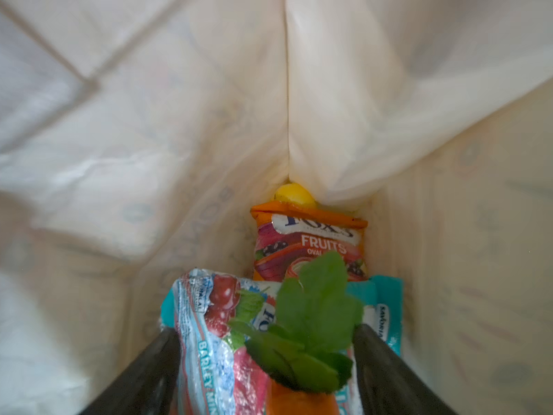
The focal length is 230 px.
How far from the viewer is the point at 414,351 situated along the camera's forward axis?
0.503 feet

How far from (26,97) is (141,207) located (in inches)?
2.50

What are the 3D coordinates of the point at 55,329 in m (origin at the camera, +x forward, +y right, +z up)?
(0.094, -0.094, -0.048)

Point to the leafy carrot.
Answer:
(301, 398)

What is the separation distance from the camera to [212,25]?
6.5 centimetres

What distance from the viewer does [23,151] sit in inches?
2.43

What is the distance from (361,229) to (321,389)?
0.182 m

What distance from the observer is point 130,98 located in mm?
67

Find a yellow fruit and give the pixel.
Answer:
(294, 192)

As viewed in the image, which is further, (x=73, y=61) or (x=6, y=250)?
(x=6, y=250)

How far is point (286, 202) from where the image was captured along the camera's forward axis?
228 millimetres

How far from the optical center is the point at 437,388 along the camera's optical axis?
12.9cm

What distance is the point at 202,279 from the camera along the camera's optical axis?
0.476 ft

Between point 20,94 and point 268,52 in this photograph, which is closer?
point 20,94

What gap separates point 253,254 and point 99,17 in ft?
0.627

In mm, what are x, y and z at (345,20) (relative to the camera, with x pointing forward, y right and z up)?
(60, 18, 45)

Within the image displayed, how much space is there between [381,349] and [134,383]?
75 mm

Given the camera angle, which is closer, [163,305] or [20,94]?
[20,94]

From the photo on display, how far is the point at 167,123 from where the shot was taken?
3.22 inches

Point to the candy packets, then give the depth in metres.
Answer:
(218, 345), 0.133 metres
